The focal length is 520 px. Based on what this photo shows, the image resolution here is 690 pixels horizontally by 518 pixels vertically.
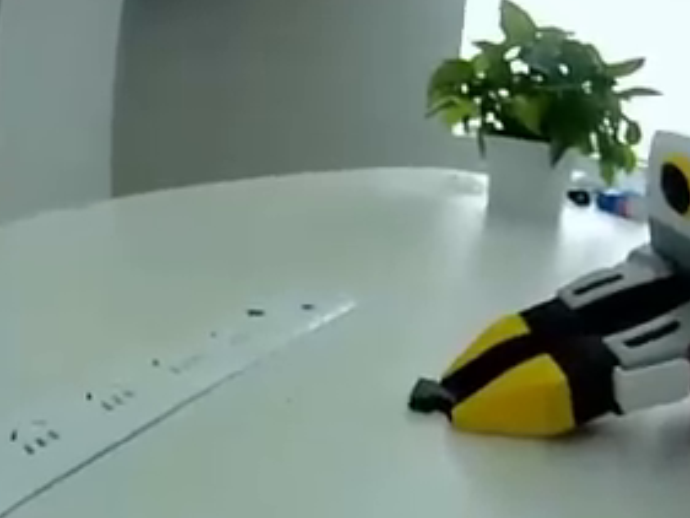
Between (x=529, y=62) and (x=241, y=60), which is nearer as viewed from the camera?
(x=529, y=62)

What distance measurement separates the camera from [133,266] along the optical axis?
1.403 ft

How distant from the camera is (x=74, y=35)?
6.880ft

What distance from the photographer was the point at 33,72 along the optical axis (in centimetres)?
196.8

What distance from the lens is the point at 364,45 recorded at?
235.9cm

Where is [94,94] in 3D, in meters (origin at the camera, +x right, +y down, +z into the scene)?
(-1.246, -0.860, 2.298)

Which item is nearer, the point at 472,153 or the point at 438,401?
the point at 438,401

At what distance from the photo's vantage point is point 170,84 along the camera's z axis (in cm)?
298.3

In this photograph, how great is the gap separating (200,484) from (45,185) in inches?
97.71

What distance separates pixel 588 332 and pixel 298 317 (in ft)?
0.59

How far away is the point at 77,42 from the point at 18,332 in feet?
7.89

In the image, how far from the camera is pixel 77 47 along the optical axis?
2128 mm

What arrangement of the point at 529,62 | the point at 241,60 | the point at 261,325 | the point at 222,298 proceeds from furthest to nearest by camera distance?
the point at 241,60 > the point at 529,62 > the point at 222,298 > the point at 261,325

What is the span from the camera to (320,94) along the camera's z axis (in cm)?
251.8

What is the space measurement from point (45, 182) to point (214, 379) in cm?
240.3

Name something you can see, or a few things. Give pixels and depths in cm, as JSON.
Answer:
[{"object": "power strip", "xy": [89, 423], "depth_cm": 19.9}]

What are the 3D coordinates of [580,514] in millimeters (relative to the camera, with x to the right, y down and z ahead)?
(84, 89, 155)

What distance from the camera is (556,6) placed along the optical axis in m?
2.02
